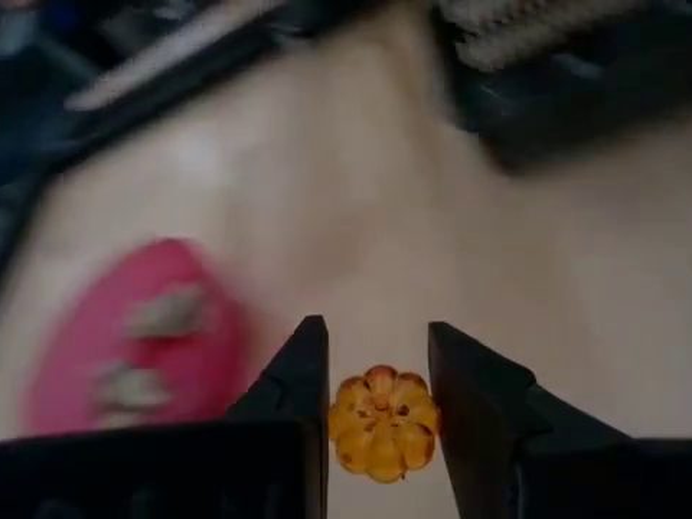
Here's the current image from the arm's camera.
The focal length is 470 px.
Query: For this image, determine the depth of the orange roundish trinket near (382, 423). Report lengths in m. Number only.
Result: 0.086
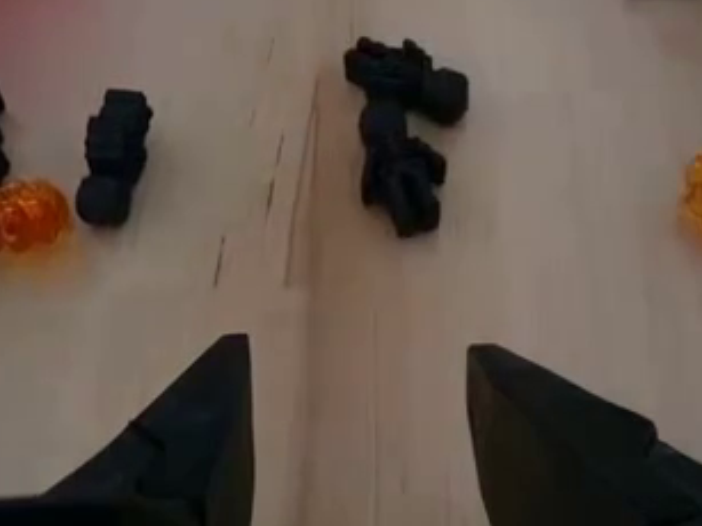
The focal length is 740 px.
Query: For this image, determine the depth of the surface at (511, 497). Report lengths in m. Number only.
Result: 0.090
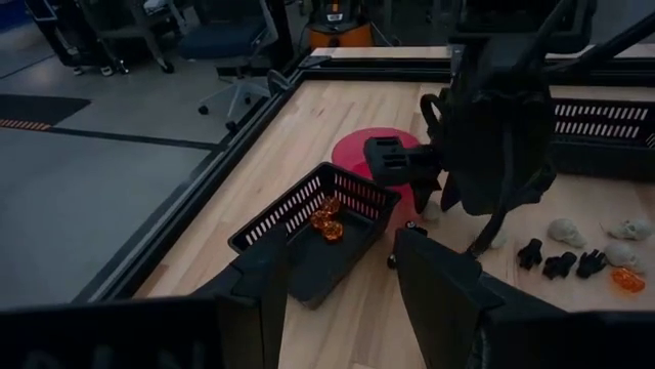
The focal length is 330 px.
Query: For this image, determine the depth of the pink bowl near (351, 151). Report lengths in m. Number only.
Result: 0.459
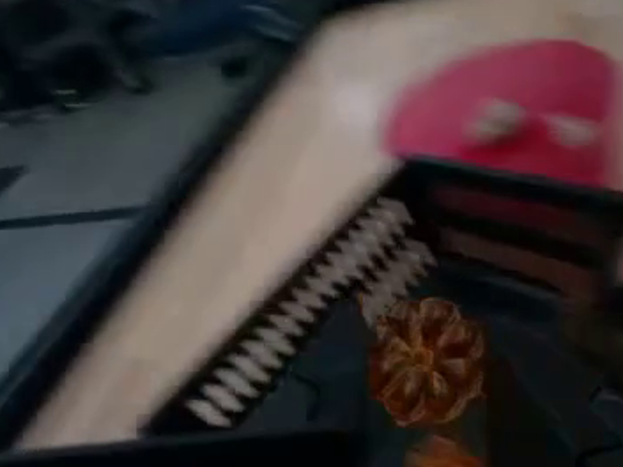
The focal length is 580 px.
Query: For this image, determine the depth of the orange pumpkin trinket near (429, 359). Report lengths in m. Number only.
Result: 0.099
